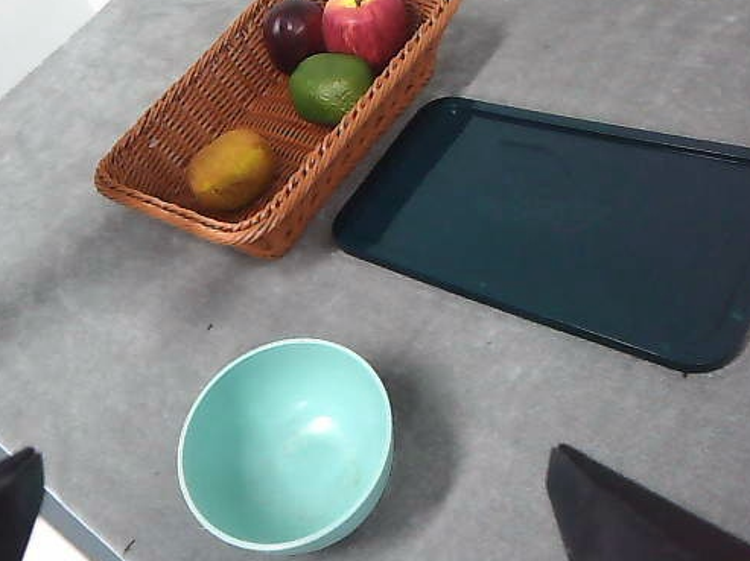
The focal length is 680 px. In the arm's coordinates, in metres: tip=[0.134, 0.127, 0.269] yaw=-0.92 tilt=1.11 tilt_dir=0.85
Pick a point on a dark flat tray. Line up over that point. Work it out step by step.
Dark flat tray: at (565, 228)
Where the gripper would land: below the picture
Gap right in the picture ≈ 0.091 m
Gap up in the picture ≈ 0.269 m
Picture right, in the arm's axes = (cos(yaw), sin(yaw)) = (cos(-0.92), sin(-0.92)) = (0.606, -0.796)
Picture up, in the arm's axes = (-sin(yaw), cos(yaw)) = (0.796, 0.606)
Move = gap right × picture right + gap up × picture up = 0.091 × (0.606, -0.796) + 0.269 × (0.796, 0.606) = (0.269, 0.091) m
Target = tip + move = (0.134, 0.127) + (0.269, 0.091) = (0.403, 0.218) m
Length of the move = √(0.269² + 0.091²) = 0.284 m
Lined up to begin with (within 0.02 m)? 0.284 ≥ 0.02, so no
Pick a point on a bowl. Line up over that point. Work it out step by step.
Bowl: at (285, 447)
Where the gripper would land: below the picture
Gap right in the picture ≈ -0.100 m
Gap up in the picture ≈ 0.146 m
Picture right, in the arm's axes = (cos(yaw), sin(yaw)) = (cos(-0.92), sin(-0.92)) = (0.606, -0.796)
Picture up, in the arm's axes = (-sin(yaw), cos(yaw)) = (0.796, 0.606)
Move = gap right × picture right + gap up × picture up = -0.100 × (0.606, -0.796) + 0.146 × (0.796, 0.606) = (0.056, 0.168) m
Target = tip + move = (0.134, 0.127) + (0.056, 0.168) = (0.190, 0.295) m
Length of the move = √(0.056² + 0.168²) = 0.177 m
Lined up to begin with (within 0.02 m)? 0.177 ≥ 0.02, so no
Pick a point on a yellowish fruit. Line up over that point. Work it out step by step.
Yellowish fruit: at (231, 166)
Where the gripper would land: below the picture
Gap right in the picture ≈ -0.124 m
Gap up in the picture ≈ 0.357 m
Picture right, in the arm's axes = (cos(yaw), sin(yaw)) = (cos(-0.92), sin(-0.92)) = (0.606, -0.796)
Picture up, in the arm's axes = (-sin(yaw), cos(yaw)) = (0.796, 0.606)
Move = gap right × picture right + gap up × picture up = -0.124 × (0.606, -0.796) + 0.357 × (0.796, 0.606) = (0.209, 0.315) m
Target = tip + move = (0.134, 0.127) + (0.209, 0.315) = (0.343, 0.442) m
Length of the move = √(0.209² + 0.315²) = 0.378 m
Lined up to begin with (within 0.02 m)? 0.378 ≥ 0.02, so no
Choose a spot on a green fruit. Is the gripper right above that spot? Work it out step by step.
Green fruit: at (330, 87)
Where the gripper would land: below the picture
Gap right in the picture ≈ -0.042 m
Gap up in the picture ≈ 0.410 m
Picture right, in the arm's axes = (cos(yaw), sin(yaw)) = (cos(-0.92), sin(-0.92)) = (0.606, -0.796)
Picture up, in the arm's axes = (-sin(yaw), cos(yaw)) = (0.796, 0.606)
Move = gap right × picture right + gap up × picture up = -0.042 × (0.606, -0.796) + 0.410 × (0.796, 0.606) = (0.301, 0.282) m
Target = tip + move = (0.134, 0.127) + (0.301, 0.282) = (0.435, 0.409) m
Length of the move = √(0.301² + 0.282²) = 0.412 m
Lined up (within 0.02 m)? 0.412 ≥ 0.02, so no
